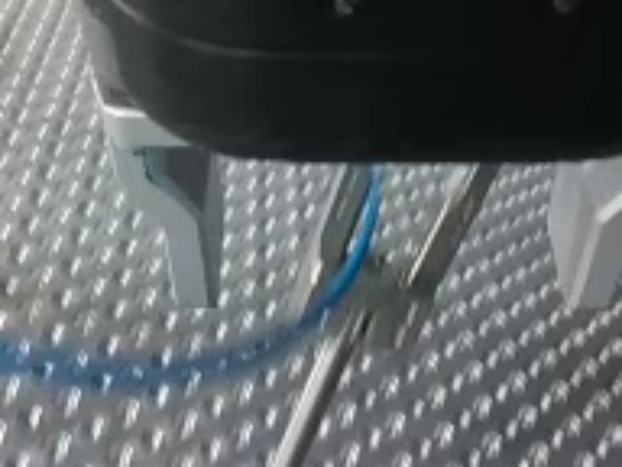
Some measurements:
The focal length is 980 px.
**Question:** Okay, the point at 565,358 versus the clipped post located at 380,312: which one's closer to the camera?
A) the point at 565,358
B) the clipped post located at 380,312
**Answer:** B

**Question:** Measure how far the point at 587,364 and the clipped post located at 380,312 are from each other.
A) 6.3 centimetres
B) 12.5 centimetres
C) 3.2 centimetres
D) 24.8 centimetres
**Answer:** D

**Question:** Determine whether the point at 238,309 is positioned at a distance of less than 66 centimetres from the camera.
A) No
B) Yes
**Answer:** B

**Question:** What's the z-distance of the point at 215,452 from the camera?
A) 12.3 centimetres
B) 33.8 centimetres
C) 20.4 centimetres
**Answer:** B

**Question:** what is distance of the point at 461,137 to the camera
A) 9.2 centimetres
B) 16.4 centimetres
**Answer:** A

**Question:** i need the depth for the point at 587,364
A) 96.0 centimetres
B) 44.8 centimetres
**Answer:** B

